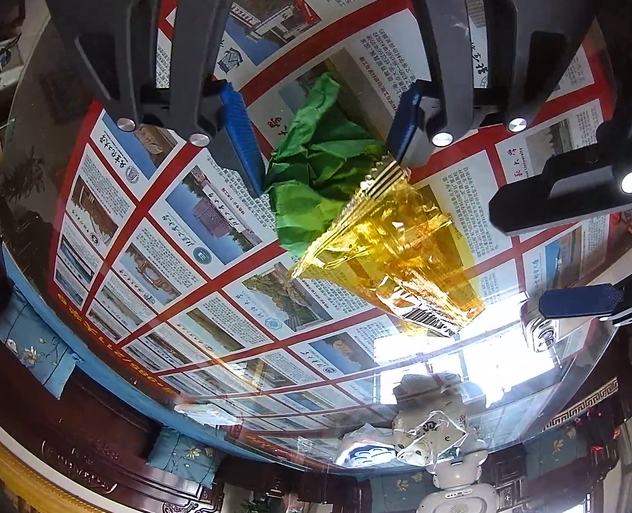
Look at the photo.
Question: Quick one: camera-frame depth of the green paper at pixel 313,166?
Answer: Estimated at 10.3 cm.

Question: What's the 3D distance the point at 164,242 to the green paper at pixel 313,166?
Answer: About 14.0 cm, straight-line.

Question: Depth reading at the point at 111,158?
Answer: Depth: 14.0 cm.

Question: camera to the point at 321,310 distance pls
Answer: Close to 19.8 cm.

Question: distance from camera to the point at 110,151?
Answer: That's 13.6 cm.

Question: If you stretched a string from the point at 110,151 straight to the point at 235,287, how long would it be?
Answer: My estimate is 14.4 cm.

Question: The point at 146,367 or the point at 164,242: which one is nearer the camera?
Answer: The point at 164,242, by the look of it.

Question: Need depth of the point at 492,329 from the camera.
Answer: The depth is 19.0 cm.

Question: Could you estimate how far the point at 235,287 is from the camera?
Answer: That's 19.6 cm.

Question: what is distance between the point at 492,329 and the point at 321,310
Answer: I get 15.4 cm.

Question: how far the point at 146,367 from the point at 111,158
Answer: Best guess: 36.5 cm.

